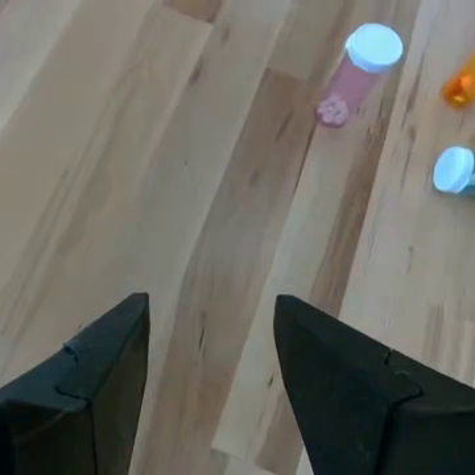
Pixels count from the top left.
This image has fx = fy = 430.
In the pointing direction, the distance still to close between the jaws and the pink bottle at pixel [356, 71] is fourteen centimetres.
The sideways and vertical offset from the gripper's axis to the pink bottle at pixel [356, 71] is eight centimetres to the right and six centimetres up.
